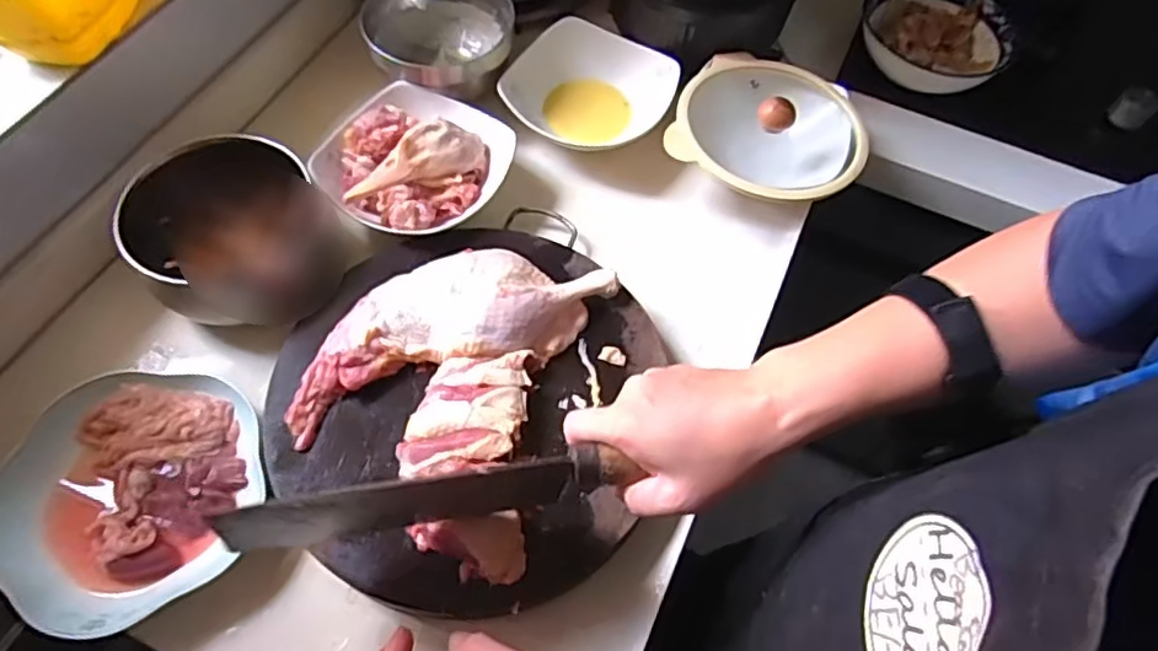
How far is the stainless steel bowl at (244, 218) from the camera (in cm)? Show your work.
Endpoints: (111, 232), (347, 234)
Physical size ≈ 21.0 cm
Size in the image = sqrt((347 - 111)^2 + (234 - 232)^2) = 236 px
Focal length ≈ 690 px
Distance from the camera = focal length * physical size / size in the image = 690 * 21.0 / 236 = 61.4 cm
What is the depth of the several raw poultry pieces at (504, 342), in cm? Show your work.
Endpoints: (519, 254), (419, 549)
Physical size ≈ 24.7 cm
Size in the image = sqrt((519 - 419)^2 + (549 - 254)^2) = 311 px
Distance from the camera = focal length * physical size / size in the image = 690 * 24.7 / 311 = 54.8 cm
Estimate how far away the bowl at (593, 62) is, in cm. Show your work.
Endpoints: (513, 61), (658, 123)
Physical size ≈ 17.1 cm
Size in the image = sqrt((658 - 513)^2 + (123 - 61)^2) = 158 px
Distance from the camera = focal length * physical size / size in the image = 690 * 17.1 / 158 = 74.7 cm
